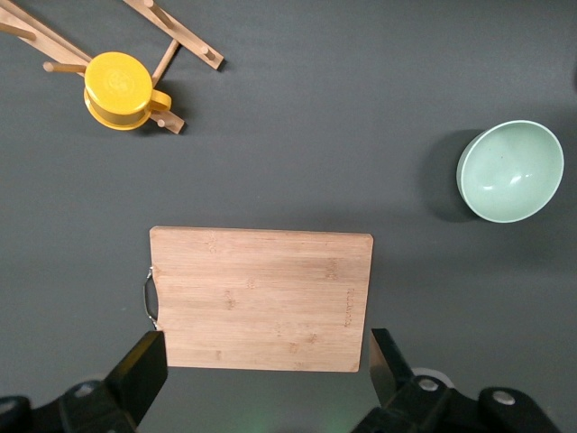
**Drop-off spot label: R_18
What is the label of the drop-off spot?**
The drop-off spot is labelled R_18.

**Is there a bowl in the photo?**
Yes, there is a bowl on the right side.

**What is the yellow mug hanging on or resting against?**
A wooden peg rack

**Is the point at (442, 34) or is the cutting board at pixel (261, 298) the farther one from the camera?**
The cutting board at pixel (261, 298)

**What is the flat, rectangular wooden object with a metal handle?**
A cutting board

